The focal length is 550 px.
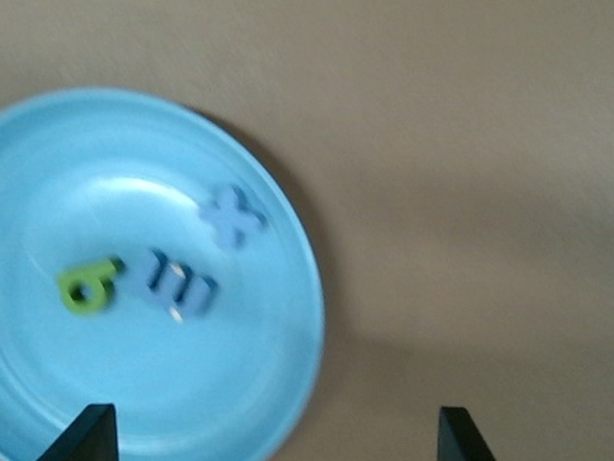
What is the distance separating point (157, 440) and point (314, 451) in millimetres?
81

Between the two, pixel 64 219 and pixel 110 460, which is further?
pixel 64 219

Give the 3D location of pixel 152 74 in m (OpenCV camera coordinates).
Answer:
(-0.072, -0.073, 0.256)

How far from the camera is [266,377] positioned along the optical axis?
0.263 metres

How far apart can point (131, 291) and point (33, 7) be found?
14.2cm

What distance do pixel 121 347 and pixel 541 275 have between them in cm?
20.8

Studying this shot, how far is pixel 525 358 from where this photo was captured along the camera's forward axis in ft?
0.854

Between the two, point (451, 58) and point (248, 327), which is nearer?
point (451, 58)

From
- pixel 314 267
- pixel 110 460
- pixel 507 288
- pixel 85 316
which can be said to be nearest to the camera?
pixel 110 460

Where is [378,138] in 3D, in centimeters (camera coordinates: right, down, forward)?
(3.3, -4.2, 25.0)

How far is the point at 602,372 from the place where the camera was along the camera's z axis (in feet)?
0.846

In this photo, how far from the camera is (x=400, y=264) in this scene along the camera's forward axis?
25.9 centimetres

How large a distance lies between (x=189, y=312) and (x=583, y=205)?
0.190 m

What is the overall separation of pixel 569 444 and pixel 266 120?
0.708 ft

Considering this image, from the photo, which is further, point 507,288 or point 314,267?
point 507,288

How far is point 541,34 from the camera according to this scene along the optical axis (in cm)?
23.6

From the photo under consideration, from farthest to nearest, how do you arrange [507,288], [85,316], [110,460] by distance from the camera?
[85,316]
[507,288]
[110,460]

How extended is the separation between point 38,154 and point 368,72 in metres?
0.158

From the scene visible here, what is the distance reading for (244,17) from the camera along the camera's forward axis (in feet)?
0.813

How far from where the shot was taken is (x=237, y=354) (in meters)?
0.269

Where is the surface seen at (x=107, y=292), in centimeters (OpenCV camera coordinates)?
(-9.8, 3.0, 26.7)

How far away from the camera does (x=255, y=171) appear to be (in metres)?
0.232

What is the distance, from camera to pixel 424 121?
24.7 centimetres
